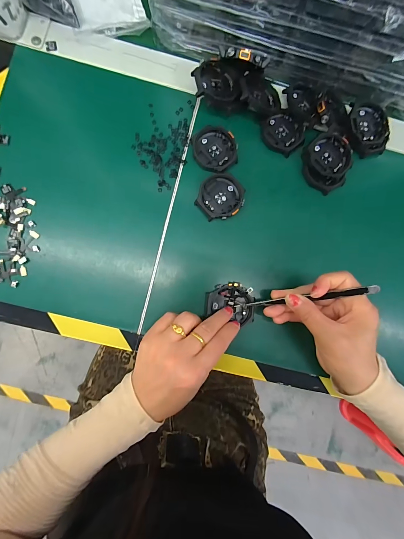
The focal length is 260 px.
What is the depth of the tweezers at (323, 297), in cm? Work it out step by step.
Opposite edges: (247, 306), (380, 288)
Physical size across the view ≈ 12.9 cm
Apparent size = sqrt((380 - 247)^2 + (306 - 288)^2) = 134 px
Depth = focal length * physical size / apparent size = 260 * 12.9 / 134 = 25.0 cm
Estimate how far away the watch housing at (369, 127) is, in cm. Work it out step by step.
Opposite edges: (368, 102), (368, 157)
Physical size across the view ≈ 6.4 cm
Apparent size = 157 - 102 = 55 px
Depth = focal length * physical size / apparent size = 260 * 6.4 / 55 = 30.3 cm
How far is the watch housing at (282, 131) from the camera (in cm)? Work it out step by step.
Opposite edges: (264, 120), (300, 145)
Physical size across the view ≈ 5.2 cm
Apparent size = sqrt((300 - 264)^2 + (145 - 120)^2) = 44 px
Depth = focal length * physical size / apparent size = 260 * 5.2 / 44 = 30.7 cm
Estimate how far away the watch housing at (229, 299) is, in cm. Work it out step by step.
Opposite edges: (205, 300), (254, 300)
Physical size across the view ≈ 5.3 cm
Apparent size = 254 - 205 = 49 px
Depth = focal length * physical size / apparent size = 260 * 5.3 / 49 = 28.1 cm
